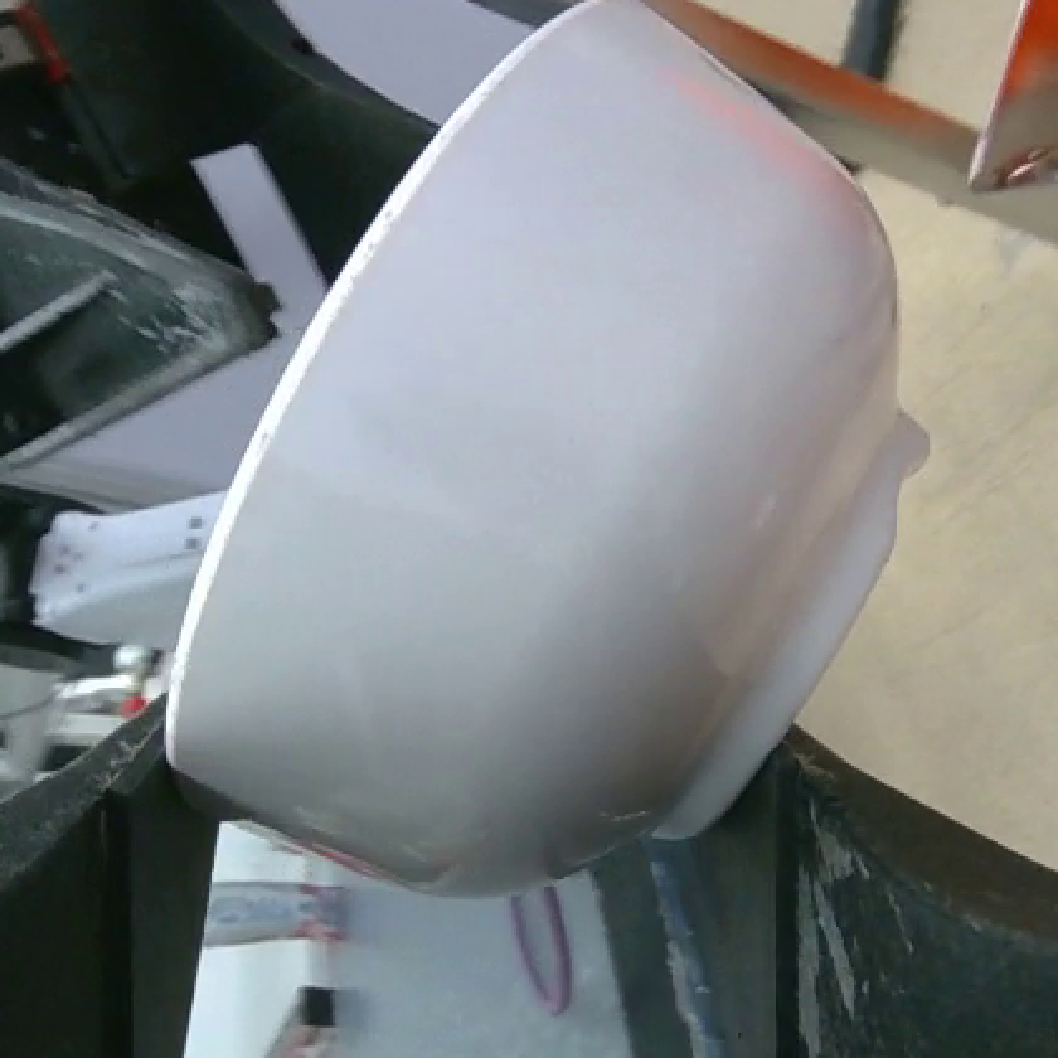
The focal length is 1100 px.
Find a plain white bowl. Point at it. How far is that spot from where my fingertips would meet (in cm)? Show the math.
Where the fingertips would meet: at (462, 699), depth ≈ 15.0 cm
Plain white bowl: at (552, 530), depth ≈ 9.1 cm
Ahead = object depth - fingertip depth = 9.1 - 15.0 = -5.9 cm
Right of the fingertips ≈ 0.8 cm
Down from the fingertips ≈ -2.0 cm
Distance = √(ahead² + right² + down²) = √((-5.9)² + 0.8² + (-2.0)²) = 6.3 cm
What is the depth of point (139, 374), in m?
0.21
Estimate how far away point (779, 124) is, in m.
0.11
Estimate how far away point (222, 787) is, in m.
0.10
